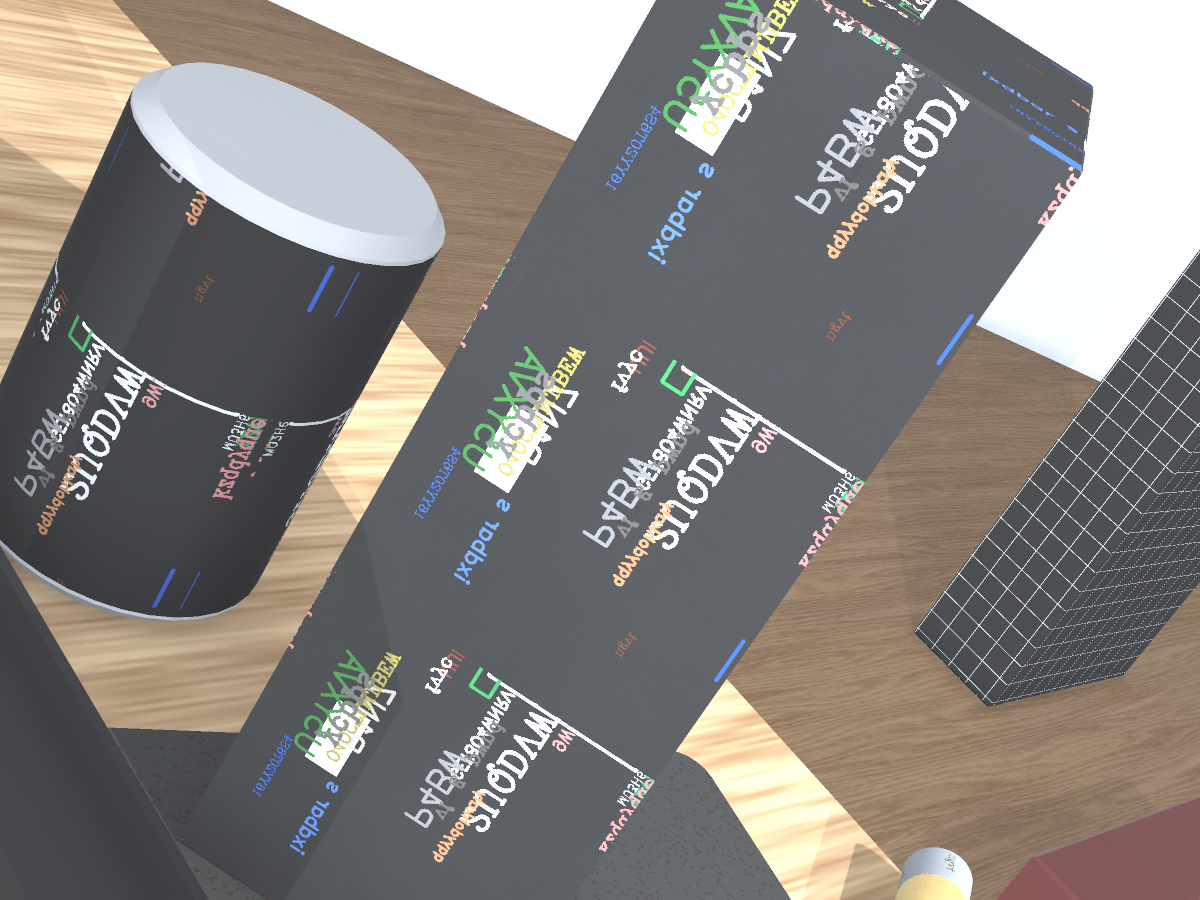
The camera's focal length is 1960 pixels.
the depth at the point at (20, 110)? Give it in cm. Digits only.
Answer:
63.0
Measure the point at (520, 509) to the can near (203, 340), straight line. Give it in cm. Digits only.
Answer:
9.6
closest to cam between the can near (203, 340) and the point at (520, 509)?
Answer:
point at (520, 509)
what depth is the point at (145, 65) at
Give it in cm. Digits only.
Answer:
71.1
